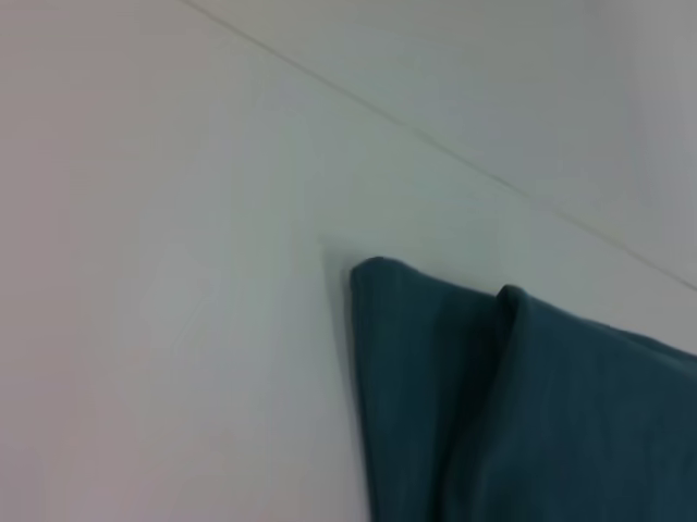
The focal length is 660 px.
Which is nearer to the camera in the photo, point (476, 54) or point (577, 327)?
point (577, 327)

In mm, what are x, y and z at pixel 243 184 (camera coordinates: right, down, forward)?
(-36, -30, 244)

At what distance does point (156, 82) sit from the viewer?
0.247 meters

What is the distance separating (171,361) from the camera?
0.630 ft

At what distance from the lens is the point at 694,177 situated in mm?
495

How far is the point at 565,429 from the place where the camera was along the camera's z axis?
249 mm

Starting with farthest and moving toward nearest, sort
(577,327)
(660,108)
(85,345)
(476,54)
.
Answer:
1. (660,108)
2. (476,54)
3. (577,327)
4. (85,345)

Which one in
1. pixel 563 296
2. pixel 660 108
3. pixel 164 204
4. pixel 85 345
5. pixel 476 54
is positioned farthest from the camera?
pixel 660 108

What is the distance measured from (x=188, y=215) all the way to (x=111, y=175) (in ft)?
0.089

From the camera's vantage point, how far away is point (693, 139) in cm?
53.7

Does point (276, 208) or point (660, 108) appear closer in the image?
point (276, 208)

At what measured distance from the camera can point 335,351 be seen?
22.7 centimetres

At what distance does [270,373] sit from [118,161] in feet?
0.281

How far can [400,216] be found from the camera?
0.930 ft

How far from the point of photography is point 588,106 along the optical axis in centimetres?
45.8

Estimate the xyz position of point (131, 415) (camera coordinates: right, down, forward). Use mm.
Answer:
(-56, 40, 178)

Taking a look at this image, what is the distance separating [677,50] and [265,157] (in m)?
0.552

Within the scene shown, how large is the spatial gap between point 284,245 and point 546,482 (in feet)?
0.407

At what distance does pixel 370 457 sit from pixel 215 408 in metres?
0.054

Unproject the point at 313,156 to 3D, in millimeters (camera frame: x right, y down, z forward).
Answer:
(-12, -45, 274)

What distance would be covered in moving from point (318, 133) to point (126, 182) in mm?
95

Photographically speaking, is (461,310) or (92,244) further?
(461,310)

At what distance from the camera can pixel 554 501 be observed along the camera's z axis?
233mm
